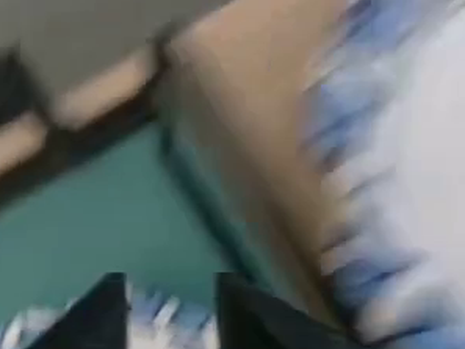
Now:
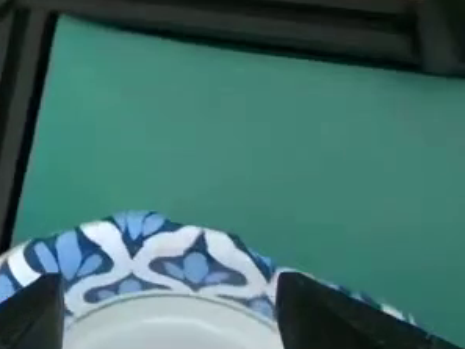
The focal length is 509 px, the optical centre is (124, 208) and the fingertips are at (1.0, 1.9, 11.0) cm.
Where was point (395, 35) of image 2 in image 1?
[51, 158]
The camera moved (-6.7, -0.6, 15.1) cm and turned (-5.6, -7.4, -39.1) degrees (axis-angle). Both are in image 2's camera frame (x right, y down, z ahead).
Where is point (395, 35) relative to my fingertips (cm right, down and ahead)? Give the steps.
In image 1: (51, 158)
Lens distortion: small
With the camera's turn undone = (51, 158) rotated by (5.6, 7.4, 39.1) degrees = (176, 97)
Disparity in x = 176 - 395 = -219 px
Pixels from centre = 176 - 124 = 52 px
Depth = (focal length * move right - pixels from centre * move ahead) / disparity = (509 * (-6.7) - 52 * 15.1) / (-219) = (-3410.3 - 785.2) / (-219) = -4195.5 / (-219) = 19.2 cm
Right of the camera = (x - centre x) * depth / focal length = (395 - 124) * 19.2 / 509 = 10.2 cm
Down from the camera = (y - centre y) * depth / focal length = (35 - 208) * 19.2 / 509 = -6.5 cm
Offset = (right, down, depth) - fingertips = (10.2, -6.5, 19.2) - (1.0, 1.9, 11.0) = (9.2, -8.4, 8.2) cm
Between the fingers? no
